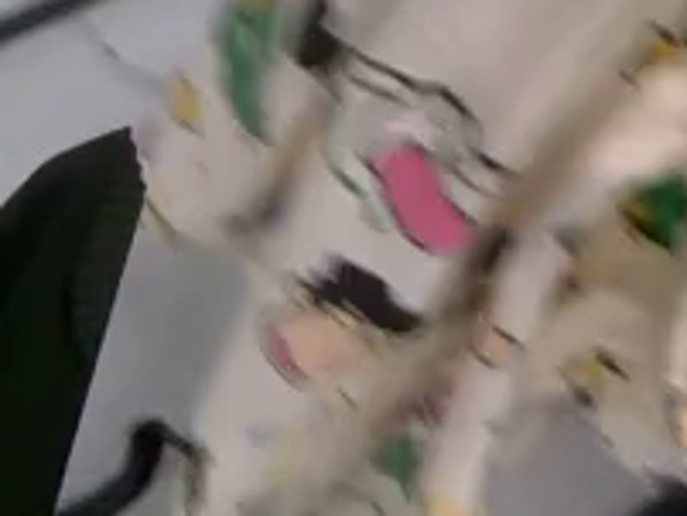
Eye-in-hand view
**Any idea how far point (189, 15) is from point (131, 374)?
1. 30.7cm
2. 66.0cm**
1.

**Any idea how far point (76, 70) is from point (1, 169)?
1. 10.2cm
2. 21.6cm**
1.

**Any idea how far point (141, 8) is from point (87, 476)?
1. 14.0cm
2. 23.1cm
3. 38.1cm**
3.

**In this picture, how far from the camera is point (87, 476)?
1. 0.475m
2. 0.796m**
2.

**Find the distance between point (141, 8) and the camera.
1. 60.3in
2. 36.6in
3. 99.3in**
2.

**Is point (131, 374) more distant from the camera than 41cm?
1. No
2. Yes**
2.

